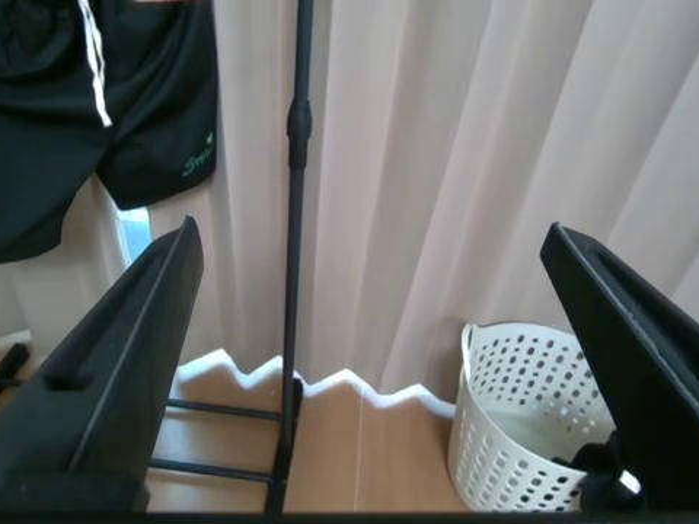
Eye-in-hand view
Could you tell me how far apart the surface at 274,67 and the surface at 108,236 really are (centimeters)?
Estimated: 54.3 centimeters.

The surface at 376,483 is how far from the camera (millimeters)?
1063 millimeters.

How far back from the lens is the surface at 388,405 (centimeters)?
About 124.0 centimeters.

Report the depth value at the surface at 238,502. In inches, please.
Somewhere near 39.2 inches.

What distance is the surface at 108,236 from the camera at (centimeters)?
That's 102.8 centimeters.

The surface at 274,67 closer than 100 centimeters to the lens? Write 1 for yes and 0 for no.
1

